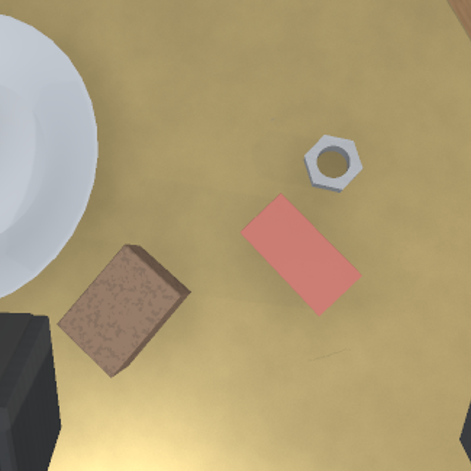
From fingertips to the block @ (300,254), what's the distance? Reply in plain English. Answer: It's 9.1 in.
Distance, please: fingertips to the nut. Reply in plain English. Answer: Estimated at 10.9 in.
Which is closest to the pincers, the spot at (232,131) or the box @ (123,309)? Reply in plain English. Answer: The box @ (123,309), it's closer.
